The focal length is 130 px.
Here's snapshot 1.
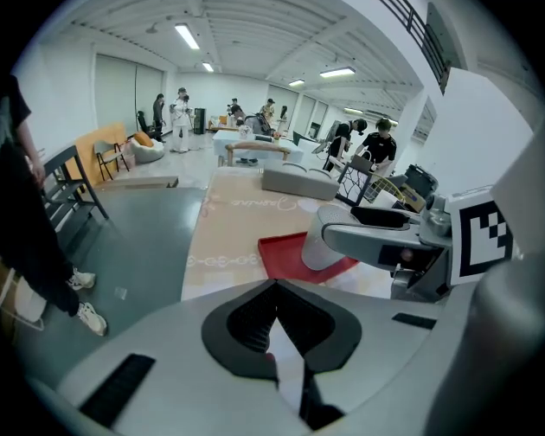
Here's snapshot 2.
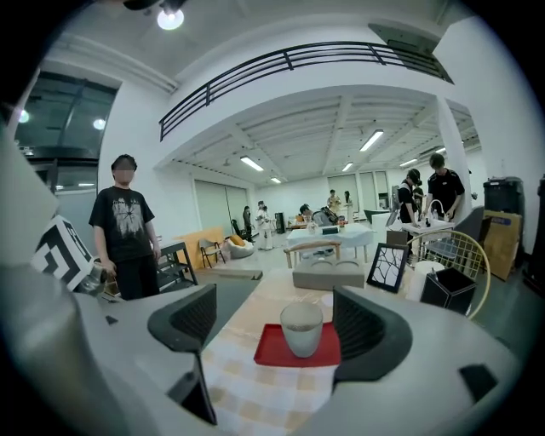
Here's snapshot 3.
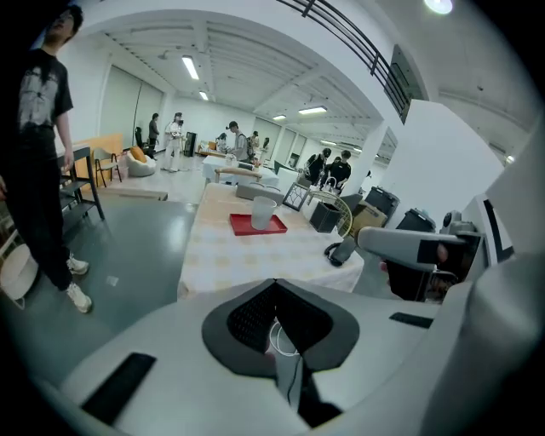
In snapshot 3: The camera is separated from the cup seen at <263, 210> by 40.9cm.
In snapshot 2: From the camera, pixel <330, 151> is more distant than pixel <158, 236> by 153.4cm.
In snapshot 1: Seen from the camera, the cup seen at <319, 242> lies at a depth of 17.4cm.
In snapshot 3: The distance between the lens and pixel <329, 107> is 275.3cm.
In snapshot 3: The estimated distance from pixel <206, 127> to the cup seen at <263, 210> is 603.4cm.
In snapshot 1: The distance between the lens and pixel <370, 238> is 9.3cm.
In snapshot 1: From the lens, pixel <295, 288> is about 9.0cm away.
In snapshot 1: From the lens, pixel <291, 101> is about 440.6cm away.
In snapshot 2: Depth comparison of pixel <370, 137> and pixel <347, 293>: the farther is pixel <370, 137>.
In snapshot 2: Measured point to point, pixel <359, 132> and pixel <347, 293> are 393.5cm apart.
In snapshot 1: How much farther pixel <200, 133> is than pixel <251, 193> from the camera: 365.2cm.
